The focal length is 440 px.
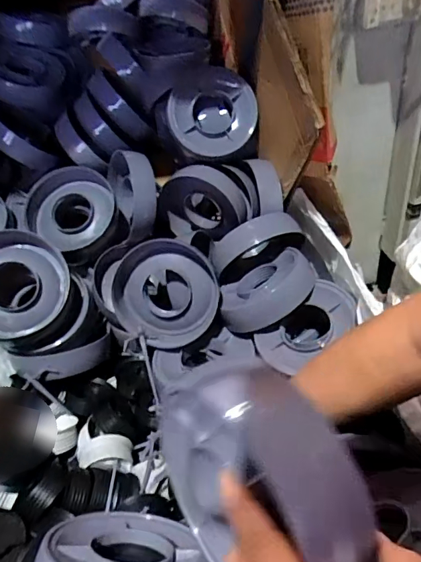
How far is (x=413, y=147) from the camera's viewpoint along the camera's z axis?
799 millimetres

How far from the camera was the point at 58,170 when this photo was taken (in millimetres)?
736

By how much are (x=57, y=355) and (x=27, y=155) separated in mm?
349

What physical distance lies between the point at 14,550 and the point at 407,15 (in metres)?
0.830

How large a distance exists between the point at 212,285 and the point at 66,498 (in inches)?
13.03

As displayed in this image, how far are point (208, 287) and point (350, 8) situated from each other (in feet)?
1.436

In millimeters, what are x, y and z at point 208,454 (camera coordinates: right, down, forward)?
(-1, 119, 305)

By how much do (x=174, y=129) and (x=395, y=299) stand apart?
457mm

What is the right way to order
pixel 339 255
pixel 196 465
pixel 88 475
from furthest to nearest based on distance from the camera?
pixel 339 255, pixel 88 475, pixel 196 465

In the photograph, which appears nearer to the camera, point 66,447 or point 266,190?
point 66,447

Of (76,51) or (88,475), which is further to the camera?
(76,51)

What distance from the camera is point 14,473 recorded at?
0.533 metres

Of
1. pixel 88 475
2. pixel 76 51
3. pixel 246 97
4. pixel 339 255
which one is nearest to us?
pixel 88 475

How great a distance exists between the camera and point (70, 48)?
0.836 m

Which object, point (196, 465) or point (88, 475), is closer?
point (196, 465)

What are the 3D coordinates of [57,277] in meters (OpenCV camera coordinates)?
(-0.230, -0.005, 0.665)

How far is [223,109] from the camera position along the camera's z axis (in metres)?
0.757

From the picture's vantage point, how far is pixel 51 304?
65.5 centimetres

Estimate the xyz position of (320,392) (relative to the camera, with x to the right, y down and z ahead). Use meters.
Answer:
(0.094, 0.095, 0.377)

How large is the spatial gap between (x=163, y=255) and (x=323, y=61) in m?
0.399

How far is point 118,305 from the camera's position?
2.198 ft

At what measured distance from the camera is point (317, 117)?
0.544m

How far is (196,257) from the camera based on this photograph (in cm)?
64.8
